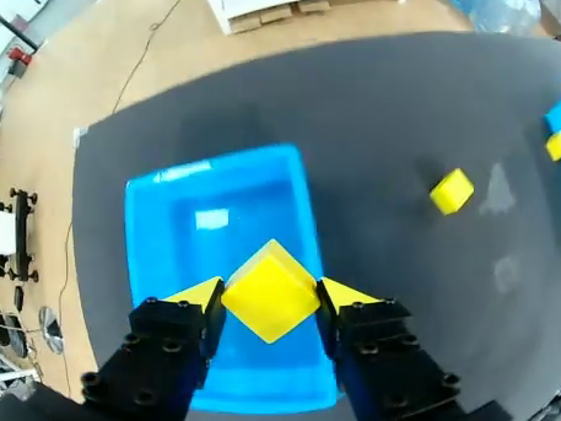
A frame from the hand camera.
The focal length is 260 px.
- Say whether the spot at <258, 203> sits closer to the lens than the spot at <192, 52> does. Return a boolean.
- true
- How far would I have to move to get from the spot at <258, 203> to the spot at <276, 270> in a straight line? [cm]
- I get 16.7 cm.
- Please tell me the depth of the spot at <276, 270> as seen from the camera. [cm]
- Looks like 10.8 cm.
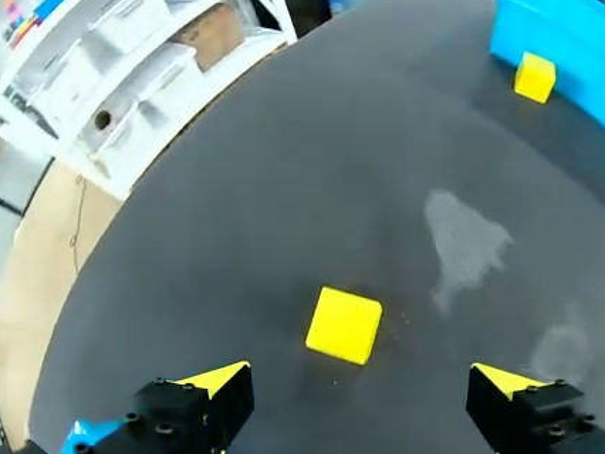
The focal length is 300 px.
- Say whether the spot at <206, 189> sits closer to the lens than the spot at <304, 214> does. Return a boolean.
- false
- How far would I have to move to get from the spot at <206, 189> to the spot at <293, 39> in a straight line? [cm]
- I get 148.7 cm.
- Please tell me the depth of the spot at <367, 311> as seen from the camera. [cm]
- Looks like 13.6 cm.
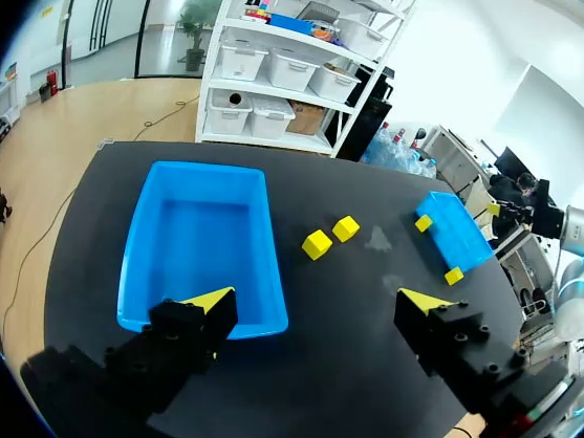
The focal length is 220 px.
- Say whether the spot at <346, 274> sits closer to the lens than the spot at <182, 65> does. Return a boolean.
- true
- How far would I have to move to get from the spot at <346, 274> to the spot at <382, 154> in a straight line? [cm]
- I get 181.3 cm.
- Please tell me the depth of the spot at <382, 154> as seen from the camera. [cm]
- Looks like 185.0 cm.
